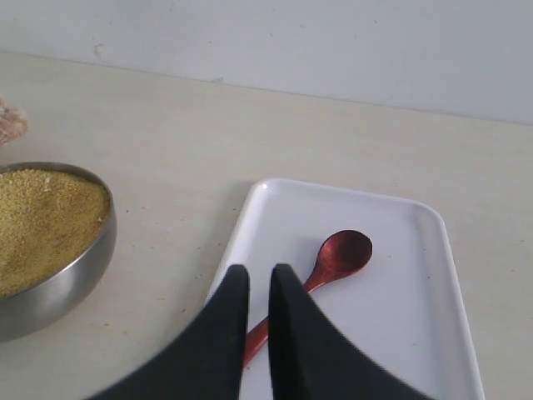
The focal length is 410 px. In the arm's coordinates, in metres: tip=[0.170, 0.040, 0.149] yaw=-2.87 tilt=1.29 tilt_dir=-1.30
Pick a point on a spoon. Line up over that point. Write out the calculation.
Spoon: pixel (345, 252)
Spot straight below the gripper: below the picture
Offset right in the picture ≈ 0.077 m
Offset up in the picture ≈ 0.176 m
Picture right, in the arm's axes = (cos(yaw), sin(yaw)) = (cos(-2.87), sin(-2.87)) = (-0.963, -0.268)
Picture up, in the arm's axes = (-sin(yaw), cos(yaw)) = (0.268, -0.963)
Move = offset right × picture right + offset up × picture up = 0.077 × (-0.963, -0.268) + 0.176 × (0.268, -0.963) = (-0.027, -0.190) m
Goal = tip + move = (0.170, 0.040) + (-0.027, -0.190) = (0.143, -0.150) m
Length of the move = √((-0.027)² + (-0.190)²) = 0.192 m
Lined up to begin with (within 0.02 m)? 0.192 ≥ 0.02, so no
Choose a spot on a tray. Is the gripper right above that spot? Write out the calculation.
Tray: pixel (400, 308)
Spot straight below the gripper: below the picture
Offset right in the picture ≈ 0.117 m
Offset up in the picture ≈ 0.130 m
Picture right, in the arm's axes = (cos(yaw), sin(yaw)) = (cos(-2.87), sin(-2.87)) = (-0.963, -0.268)
Picture up, in the arm's axes = (-sin(yaw), cos(yaw)) = (0.268, -0.963)
Move = offset right × picture right + offset up × picture up = 0.117 × (-0.963, -0.268) + 0.130 × (0.268, -0.963) = (-0.078, -0.157) m
Goal = tip + move = (0.170, 0.040) + (-0.078, -0.157) = (0.092, -0.117) m
Length of the move = √((-0.078)² + (-0.157)²) = 0.175 m
Lined up (within 0.02 m)? 0.175 ≥ 0.02, so no
